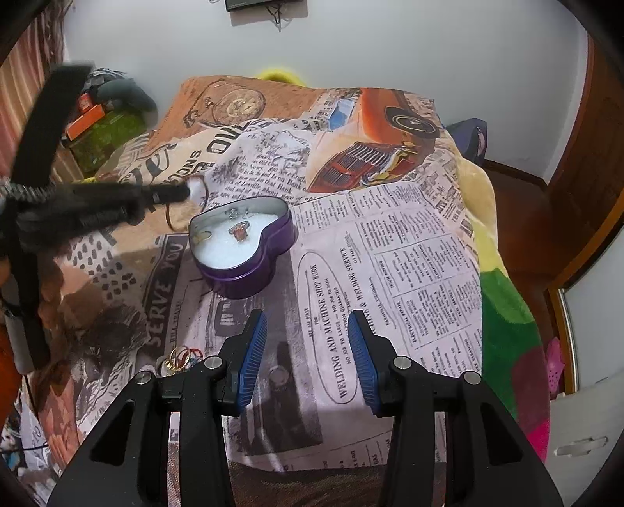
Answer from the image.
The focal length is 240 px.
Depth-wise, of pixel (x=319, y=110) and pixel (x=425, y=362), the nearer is pixel (x=425, y=362).
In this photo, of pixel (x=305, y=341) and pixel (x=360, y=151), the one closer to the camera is pixel (x=305, y=341).
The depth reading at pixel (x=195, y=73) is 103.7 cm.
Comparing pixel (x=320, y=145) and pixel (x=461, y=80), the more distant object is pixel (x=461, y=80).
